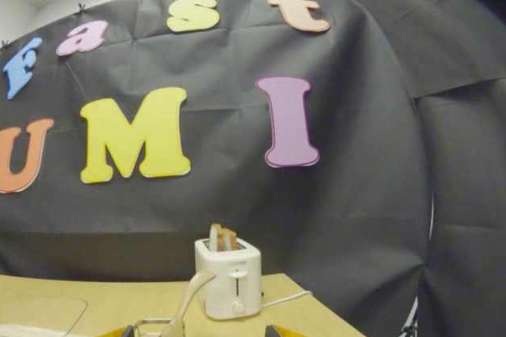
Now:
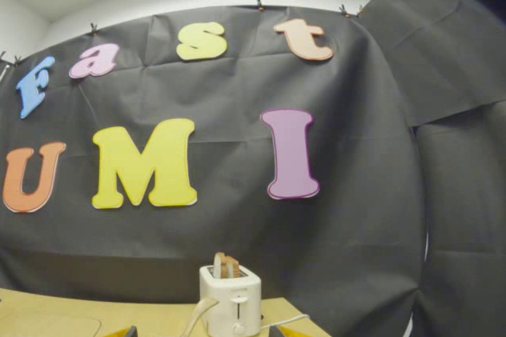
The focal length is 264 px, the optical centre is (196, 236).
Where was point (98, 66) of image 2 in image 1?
[86, 42]
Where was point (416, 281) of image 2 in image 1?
[422, 257]
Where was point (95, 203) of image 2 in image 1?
[84, 178]
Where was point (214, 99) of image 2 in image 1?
[206, 68]
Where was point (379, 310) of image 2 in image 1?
[385, 287]
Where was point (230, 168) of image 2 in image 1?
[225, 136]
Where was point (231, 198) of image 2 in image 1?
[227, 166]
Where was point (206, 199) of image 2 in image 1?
[200, 168]
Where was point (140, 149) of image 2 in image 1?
[130, 119]
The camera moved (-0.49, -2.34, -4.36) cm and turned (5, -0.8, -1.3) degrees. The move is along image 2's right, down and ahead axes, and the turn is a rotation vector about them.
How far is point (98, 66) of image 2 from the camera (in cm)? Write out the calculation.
Same point in image 1: (86, 42)
Lens distortion: too large to triangulate
Depth ≈ 86.7 cm
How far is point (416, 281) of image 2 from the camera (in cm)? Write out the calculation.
Same point in image 1: (422, 257)
Lens distortion: too large to triangulate
Depth ≈ 62.1 cm
